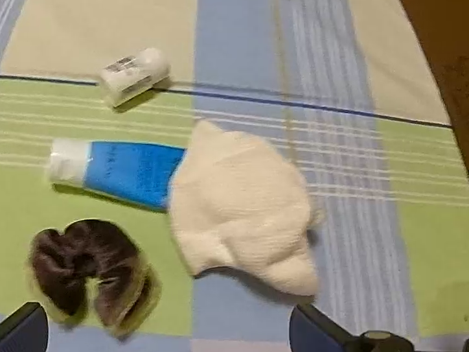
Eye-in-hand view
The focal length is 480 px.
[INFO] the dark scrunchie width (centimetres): 6.8
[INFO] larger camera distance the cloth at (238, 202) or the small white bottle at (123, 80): small white bottle
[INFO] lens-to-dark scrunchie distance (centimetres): 24.5
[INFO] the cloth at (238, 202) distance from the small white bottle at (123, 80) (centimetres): 12.1
